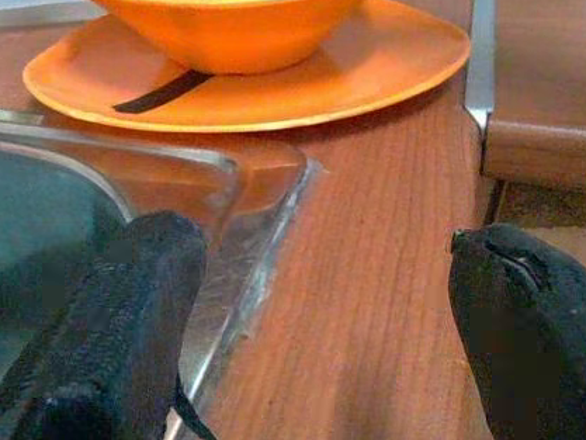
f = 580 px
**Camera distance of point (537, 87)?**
Somewhere near 11.9 inches.

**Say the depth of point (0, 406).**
The camera is 2.3 inches from point (0, 406).

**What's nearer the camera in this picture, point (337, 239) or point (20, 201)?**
That's point (337, 239).

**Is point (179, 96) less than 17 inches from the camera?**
yes

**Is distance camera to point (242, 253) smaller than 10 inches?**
yes

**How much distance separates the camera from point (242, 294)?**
Roughly 7.1 inches from the viewpoint.

